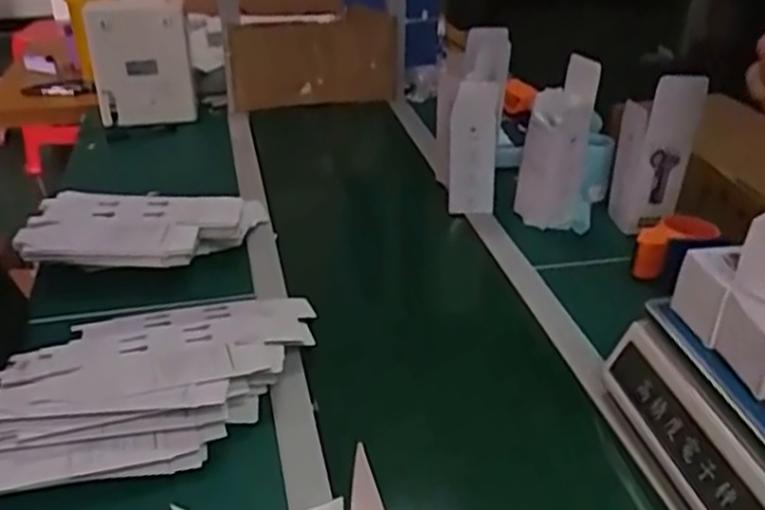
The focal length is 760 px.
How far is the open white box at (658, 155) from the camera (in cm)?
112.8
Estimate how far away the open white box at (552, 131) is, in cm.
115.4
